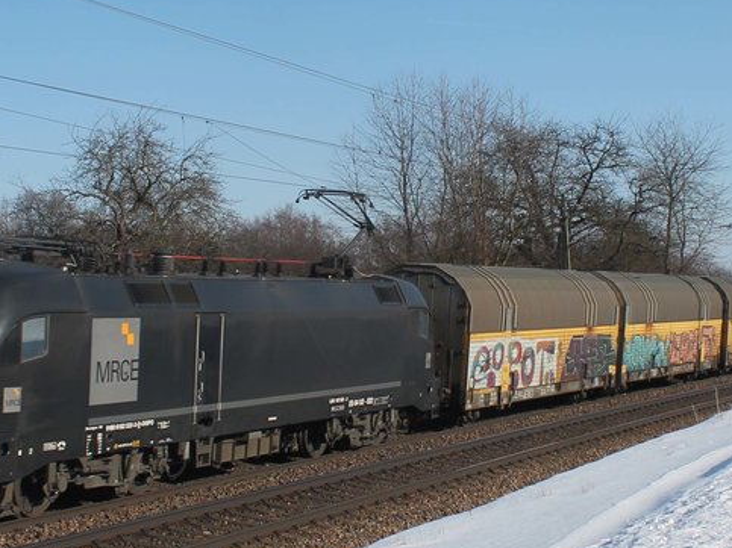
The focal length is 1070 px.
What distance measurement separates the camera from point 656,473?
45.2 ft

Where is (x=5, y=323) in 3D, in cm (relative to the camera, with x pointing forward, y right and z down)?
(1256, -422, 58)

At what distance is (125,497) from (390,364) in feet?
21.6

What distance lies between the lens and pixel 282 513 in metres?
14.1

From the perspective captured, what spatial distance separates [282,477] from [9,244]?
565 centimetres

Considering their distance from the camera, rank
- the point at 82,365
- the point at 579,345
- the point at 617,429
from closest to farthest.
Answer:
the point at 82,365, the point at 617,429, the point at 579,345

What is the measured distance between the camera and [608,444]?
66.7 ft

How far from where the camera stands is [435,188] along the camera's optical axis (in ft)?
165

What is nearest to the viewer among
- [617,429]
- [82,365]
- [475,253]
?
[82,365]

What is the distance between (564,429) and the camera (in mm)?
22152

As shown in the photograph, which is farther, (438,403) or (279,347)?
(438,403)

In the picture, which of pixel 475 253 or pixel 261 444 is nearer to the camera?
pixel 261 444

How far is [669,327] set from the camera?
1235 inches

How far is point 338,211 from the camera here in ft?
89.0

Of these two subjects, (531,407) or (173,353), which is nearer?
(173,353)

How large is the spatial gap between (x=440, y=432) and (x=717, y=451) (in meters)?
8.11

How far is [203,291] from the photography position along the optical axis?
15473 mm

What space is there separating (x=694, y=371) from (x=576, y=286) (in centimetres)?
881

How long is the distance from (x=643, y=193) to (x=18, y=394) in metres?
51.4

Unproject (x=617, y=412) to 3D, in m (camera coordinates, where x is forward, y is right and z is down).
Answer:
(24.64, 5.77, 3.19)

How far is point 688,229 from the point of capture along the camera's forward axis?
6403 centimetres

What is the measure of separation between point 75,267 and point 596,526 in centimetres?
756

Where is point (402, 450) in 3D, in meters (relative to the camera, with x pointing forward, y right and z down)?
(19.79, 0.67, 3.26)
